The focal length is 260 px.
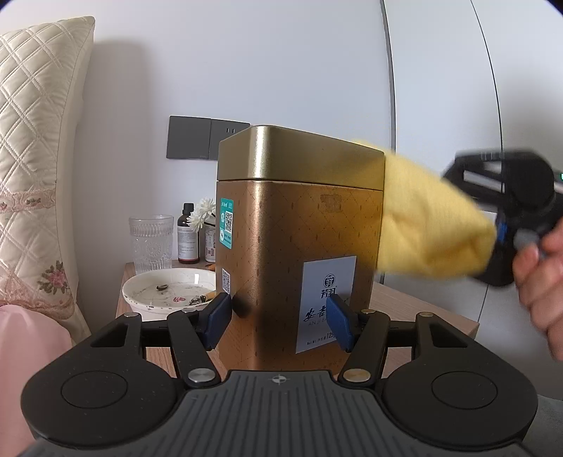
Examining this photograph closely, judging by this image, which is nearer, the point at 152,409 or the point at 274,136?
the point at 152,409

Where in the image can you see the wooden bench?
(431, 303)

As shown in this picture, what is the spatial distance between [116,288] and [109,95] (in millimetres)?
371

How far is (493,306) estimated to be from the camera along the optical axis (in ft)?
1.598

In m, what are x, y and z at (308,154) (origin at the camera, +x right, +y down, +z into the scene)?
(0.013, -0.039, 0.120)

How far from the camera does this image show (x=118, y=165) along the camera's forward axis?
1.341 feet

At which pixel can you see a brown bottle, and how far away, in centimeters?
(187, 236), 46.0 centimeters

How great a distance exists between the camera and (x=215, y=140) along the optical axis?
0.491 meters

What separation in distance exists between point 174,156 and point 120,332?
0.445m

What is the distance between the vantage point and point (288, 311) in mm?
135

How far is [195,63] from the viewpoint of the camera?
43.5 centimetres

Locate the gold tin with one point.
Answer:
[299, 246]

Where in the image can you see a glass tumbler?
[151, 243]

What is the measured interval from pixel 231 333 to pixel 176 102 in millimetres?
466

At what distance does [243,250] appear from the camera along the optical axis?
0.128m

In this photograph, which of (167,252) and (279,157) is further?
(167,252)

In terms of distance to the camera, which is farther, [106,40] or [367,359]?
[106,40]

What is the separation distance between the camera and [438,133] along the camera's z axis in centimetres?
59.7

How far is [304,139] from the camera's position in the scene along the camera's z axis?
11.8 centimetres

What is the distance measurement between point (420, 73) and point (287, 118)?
0.456 metres

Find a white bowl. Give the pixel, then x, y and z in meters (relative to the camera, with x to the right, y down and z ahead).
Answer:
[169,292], at (-0.145, 0.070, 0.320)

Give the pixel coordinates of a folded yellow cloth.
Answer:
(433, 225)

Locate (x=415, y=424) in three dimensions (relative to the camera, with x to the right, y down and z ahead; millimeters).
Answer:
(29, 40, 42)
